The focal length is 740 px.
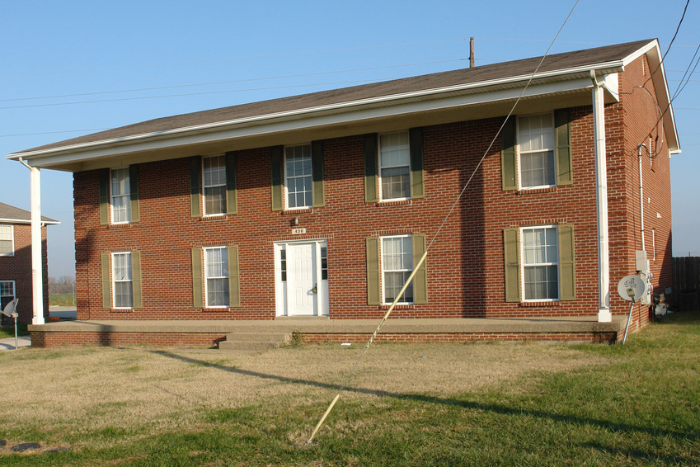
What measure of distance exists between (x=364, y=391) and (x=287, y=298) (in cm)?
876

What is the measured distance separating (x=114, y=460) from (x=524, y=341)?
8.90 m

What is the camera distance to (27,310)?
31.5 metres

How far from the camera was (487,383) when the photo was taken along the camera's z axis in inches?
378

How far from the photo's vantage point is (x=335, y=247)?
17.4m

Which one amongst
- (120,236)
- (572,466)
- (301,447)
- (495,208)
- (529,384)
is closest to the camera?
(572,466)

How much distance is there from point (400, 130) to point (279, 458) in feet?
36.2

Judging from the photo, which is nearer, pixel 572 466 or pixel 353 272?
pixel 572 466

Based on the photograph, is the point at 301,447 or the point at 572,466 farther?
the point at 301,447

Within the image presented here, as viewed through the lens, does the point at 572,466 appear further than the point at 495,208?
No

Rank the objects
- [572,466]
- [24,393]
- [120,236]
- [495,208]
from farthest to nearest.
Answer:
[120,236] > [495,208] > [24,393] > [572,466]

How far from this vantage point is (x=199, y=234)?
19.0 m

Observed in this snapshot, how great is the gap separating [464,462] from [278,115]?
11.3 metres

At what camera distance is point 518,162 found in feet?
50.7

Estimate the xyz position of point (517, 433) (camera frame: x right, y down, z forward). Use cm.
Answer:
(152, 182, 688)

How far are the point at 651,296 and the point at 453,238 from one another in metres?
5.02

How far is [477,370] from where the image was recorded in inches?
426

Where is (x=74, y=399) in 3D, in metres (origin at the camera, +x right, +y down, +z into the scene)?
(-3.88, 2.34, 10.28)

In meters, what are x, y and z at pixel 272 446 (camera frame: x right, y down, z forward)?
(-0.73, 2.00, 6.97)

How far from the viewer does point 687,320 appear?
16987 millimetres

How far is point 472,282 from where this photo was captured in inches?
625

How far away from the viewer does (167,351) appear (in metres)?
16.2

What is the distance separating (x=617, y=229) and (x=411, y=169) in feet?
14.5
